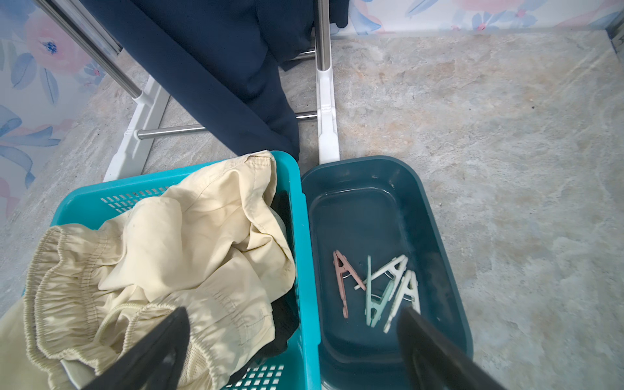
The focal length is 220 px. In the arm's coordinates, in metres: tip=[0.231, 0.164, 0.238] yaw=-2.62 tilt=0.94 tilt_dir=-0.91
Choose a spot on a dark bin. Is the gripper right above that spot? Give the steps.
Dark bin: at (361, 224)
Spot straight below the gripper: (329, 314)
Error right in the picture ≈ 0.054 m
Error up in the picture ≈ 0.114 m
Picture right, in the arm's axes = (cos(yaw), sin(yaw)) = (cos(-2.62), sin(-2.62)) = (-0.867, -0.498)
Picture up, in the arm's axes = (-sin(yaw), cos(yaw)) = (0.498, -0.867)
Move = error right · picture right + error up · picture up = 0.054 · (-0.867, -0.498) + 0.114 · (0.498, -0.867) = (0.010, -0.126) m
New position = tip + move = (0.231, 0.164) + (0.010, -0.126) = (0.241, 0.038) m
Length of the move = √(0.010² + (-0.126)²) = 0.126 m
Lined up (within 0.02 m)? 0.126 ≥ 0.02, so no
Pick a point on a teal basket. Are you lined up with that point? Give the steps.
Teal basket: at (303, 236)
Spot straight below the gripper: (329, 314)
Error right in the picture ≈ -0.019 m
Error up in the picture ≈ 0.072 m
Picture right, in the arm's axes = (cos(yaw), sin(yaw)) = (cos(-2.62), sin(-2.62)) = (-0.867, -0.498)
Picture up, in the arm's axes = (-sin(yaw), cos(yaw)) = (0.498, -0.867)
Move = error right · picture right + error up · picture up = -0.019 · (-0.867, -0.498) + 0.072 · (0.498, -0.867) = (0.052, -0.053) m
New position = tip + move = (0.231, 0.164) + (0.052, -0.053) = (0.283, 0.111) m
Length of the move = √(0.052² + (-0.053)²) = 0.074 m
Lined up (within 0.02 m)? 0.074 ≥ 0.02, so no
